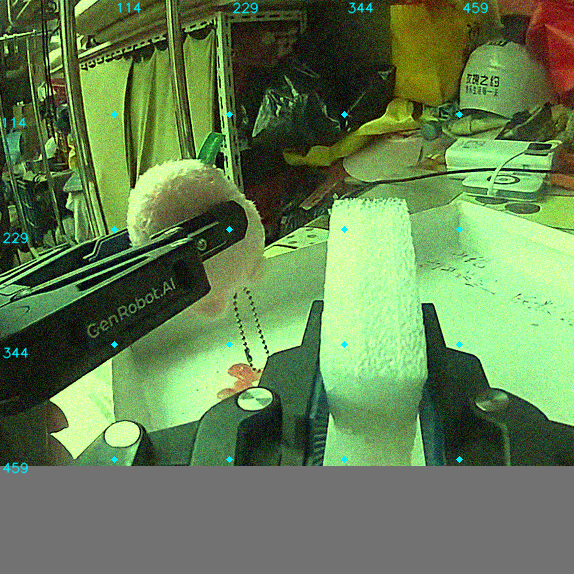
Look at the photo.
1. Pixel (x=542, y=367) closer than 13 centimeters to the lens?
no
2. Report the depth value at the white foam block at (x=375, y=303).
Maybe 9.4 centimeters.
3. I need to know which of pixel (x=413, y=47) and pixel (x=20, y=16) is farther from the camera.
Pixel (x=20, y=16).
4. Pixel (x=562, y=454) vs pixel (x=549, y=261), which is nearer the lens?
That's pixel (x=562, y=454).
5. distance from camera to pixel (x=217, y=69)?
102.7 centimeters or so.
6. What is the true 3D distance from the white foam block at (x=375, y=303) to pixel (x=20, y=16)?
334.5 centimeters or so.
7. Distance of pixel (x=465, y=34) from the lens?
Maybe 82.4 centimeters.
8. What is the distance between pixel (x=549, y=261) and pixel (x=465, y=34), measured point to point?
It comes to 71.2 centimeters.
